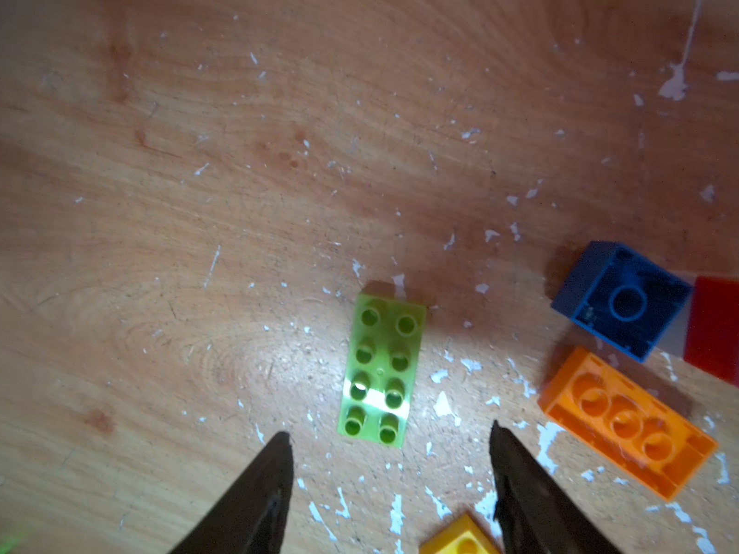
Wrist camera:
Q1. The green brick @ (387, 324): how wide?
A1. That'd be about 3.1 cm.

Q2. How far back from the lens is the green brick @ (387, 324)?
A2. Maybe 13.8 cm.

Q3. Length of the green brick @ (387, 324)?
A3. Best guess, 6.1 cm.

